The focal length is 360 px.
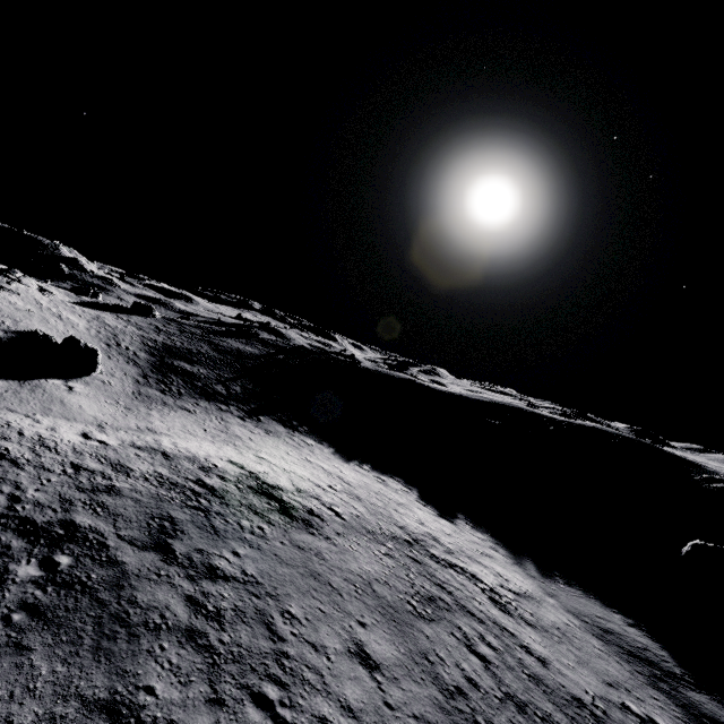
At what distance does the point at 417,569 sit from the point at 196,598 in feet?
33.9

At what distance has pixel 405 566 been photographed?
57.8 ft

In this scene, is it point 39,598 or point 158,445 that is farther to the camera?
point 158,445

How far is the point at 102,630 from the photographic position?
32.7ft

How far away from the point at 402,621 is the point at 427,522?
33.7 feet

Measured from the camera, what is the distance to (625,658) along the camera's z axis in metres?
17.0

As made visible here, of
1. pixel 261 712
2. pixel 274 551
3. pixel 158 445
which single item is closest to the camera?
pixel 261 712

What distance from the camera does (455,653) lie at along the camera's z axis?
1336 centimetres

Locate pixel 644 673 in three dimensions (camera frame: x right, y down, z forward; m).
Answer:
(12.78, 14.11, 16.39)

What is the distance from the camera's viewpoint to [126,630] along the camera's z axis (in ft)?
33.3

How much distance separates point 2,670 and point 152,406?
72.4 feet

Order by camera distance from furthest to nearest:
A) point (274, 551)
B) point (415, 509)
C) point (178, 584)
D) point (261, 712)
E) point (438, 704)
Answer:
point (415, 509) → point (274, 551) → point (178, 584) → point (438, 704) → point (261, 712)

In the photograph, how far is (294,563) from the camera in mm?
15000

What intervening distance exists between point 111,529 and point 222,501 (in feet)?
16.3

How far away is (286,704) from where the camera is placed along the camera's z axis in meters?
9.68

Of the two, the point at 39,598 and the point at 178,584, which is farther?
the point at 178,584

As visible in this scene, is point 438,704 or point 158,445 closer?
point 438,704

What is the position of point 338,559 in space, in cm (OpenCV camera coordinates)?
(-104, 887, 1627)

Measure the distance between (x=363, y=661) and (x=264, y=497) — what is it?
983cm

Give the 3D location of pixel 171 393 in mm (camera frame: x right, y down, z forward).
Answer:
(-17245, 2814, 32750)

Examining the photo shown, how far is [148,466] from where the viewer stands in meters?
19.1

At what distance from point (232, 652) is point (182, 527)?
595 cm

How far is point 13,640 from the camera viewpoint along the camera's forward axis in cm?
905
